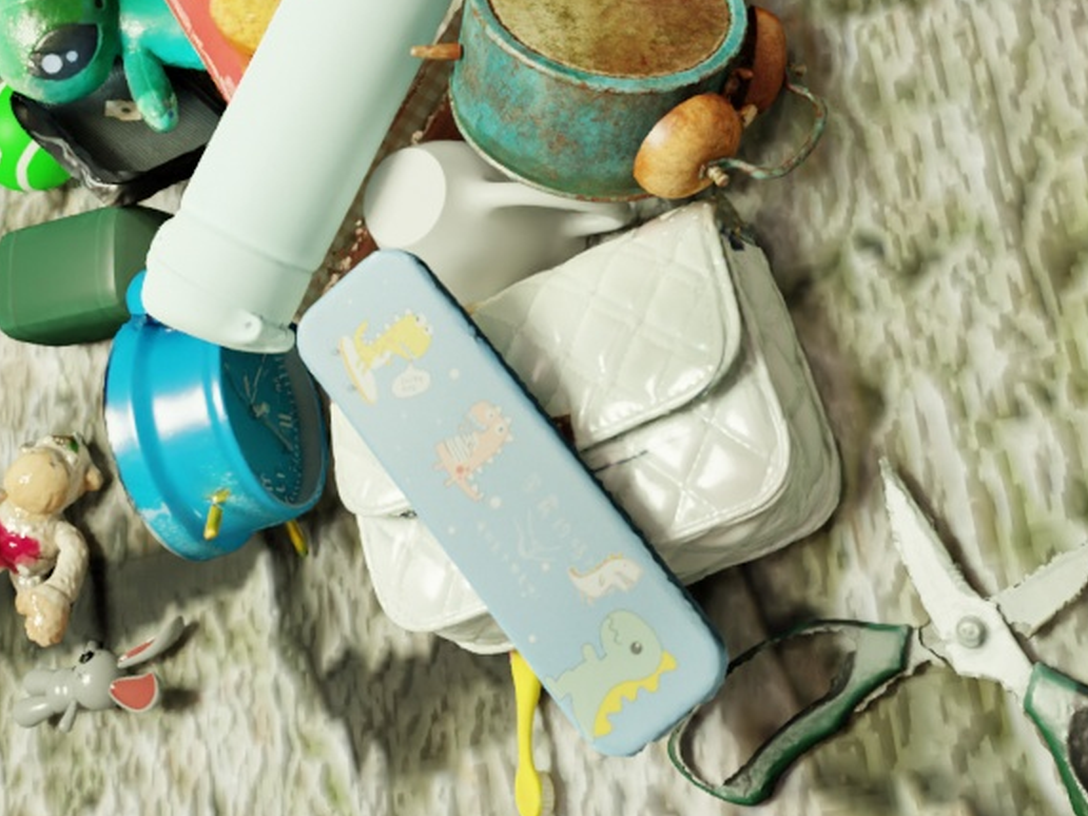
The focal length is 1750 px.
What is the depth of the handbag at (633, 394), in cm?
70.7
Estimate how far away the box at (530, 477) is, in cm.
65.6
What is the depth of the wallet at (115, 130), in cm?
91.9
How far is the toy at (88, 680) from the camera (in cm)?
86.2
